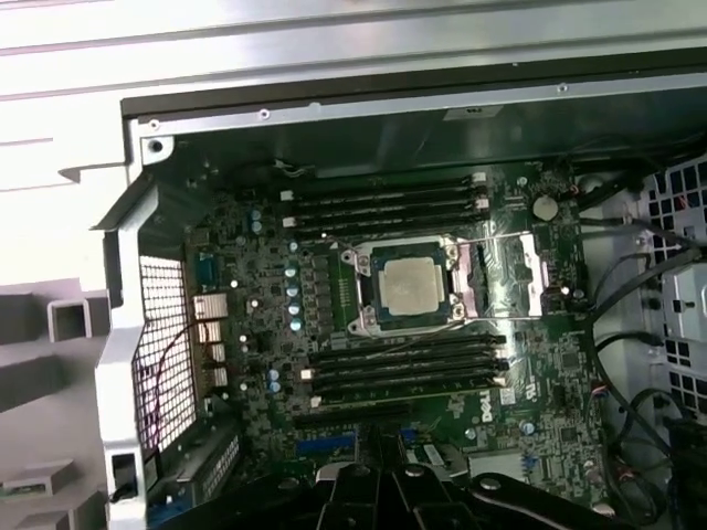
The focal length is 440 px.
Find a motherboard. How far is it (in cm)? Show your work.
Location: (413, 300)
Edges: (196, 341), (581, 333)
Span in the image = √((581 − 196)² + (341 − 333)²) = 385 px
Actual span ≈ 29.8 cm
Distance from the camera = focal length × actual span ÷ span in the image = 440 × 29.8 ÷ 385 = 34.1 cm
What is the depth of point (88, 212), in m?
0.197
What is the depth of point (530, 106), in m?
0.214
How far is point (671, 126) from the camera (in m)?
0.287
